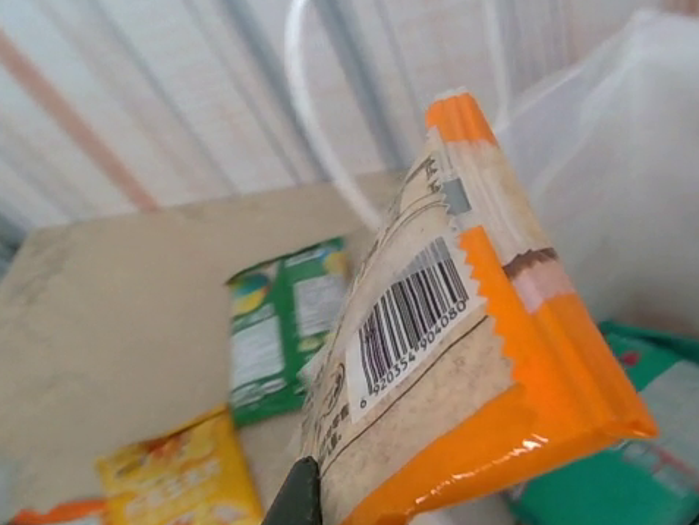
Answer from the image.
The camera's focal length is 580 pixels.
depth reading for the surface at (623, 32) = 10 in
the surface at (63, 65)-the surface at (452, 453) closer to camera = the surface at (452, 453)
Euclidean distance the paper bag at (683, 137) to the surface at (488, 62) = 11 in
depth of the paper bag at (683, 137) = 11 in
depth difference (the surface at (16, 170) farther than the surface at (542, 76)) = 9 in
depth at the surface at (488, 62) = 20 in
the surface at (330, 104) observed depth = 23 in
